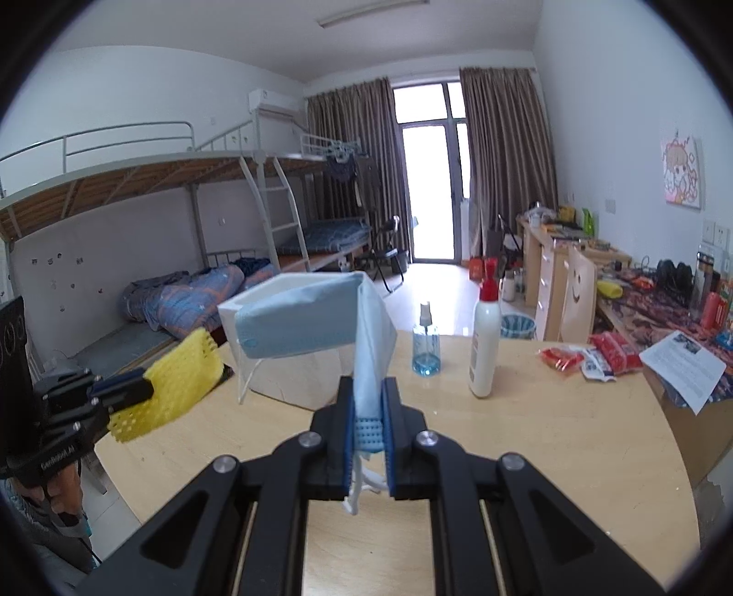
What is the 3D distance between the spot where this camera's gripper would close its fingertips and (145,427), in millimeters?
166

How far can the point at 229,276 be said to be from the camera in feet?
5.131

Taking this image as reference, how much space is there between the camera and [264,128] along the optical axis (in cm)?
279.0

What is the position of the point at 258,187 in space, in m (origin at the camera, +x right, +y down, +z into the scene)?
(-0.777, -0.892, 1.765)

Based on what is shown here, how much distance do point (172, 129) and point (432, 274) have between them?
3.311 metres

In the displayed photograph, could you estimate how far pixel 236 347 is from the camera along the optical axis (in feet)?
1.324

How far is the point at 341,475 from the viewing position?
0.224 feet

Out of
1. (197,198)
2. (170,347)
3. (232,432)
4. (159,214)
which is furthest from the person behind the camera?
(197,198)

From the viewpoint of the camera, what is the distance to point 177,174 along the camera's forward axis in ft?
5.102

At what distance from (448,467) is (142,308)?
2109 mm

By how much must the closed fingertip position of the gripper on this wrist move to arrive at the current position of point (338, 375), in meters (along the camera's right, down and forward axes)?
(-0.046, 0.062, 0.299)

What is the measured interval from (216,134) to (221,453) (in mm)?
3126

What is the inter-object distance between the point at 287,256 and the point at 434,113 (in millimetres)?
2648

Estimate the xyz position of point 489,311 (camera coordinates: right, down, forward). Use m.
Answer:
(0.155, -0.002, 0.334)

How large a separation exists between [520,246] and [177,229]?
130.81 inches

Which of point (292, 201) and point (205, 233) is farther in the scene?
point (205, 233)

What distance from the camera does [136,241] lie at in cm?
168.4

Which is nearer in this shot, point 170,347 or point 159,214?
point 170,347

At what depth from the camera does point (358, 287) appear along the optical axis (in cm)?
14.2

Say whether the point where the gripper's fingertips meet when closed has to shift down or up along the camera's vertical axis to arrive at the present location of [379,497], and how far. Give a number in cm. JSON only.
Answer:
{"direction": "down", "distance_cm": 16.1}

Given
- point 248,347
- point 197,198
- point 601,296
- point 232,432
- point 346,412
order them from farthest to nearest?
point 197,198 → point 601,296 → point 232,432 → point 248,347 → point 346,412

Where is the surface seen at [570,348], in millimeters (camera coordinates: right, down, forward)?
(369, 65, 411)

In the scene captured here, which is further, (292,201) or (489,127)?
(489,127)

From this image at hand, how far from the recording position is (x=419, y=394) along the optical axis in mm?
405

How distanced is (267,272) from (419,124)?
2.823 metres

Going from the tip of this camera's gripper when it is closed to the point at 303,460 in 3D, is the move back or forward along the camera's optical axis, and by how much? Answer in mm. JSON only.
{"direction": "back", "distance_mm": 60}

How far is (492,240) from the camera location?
288.6 cm
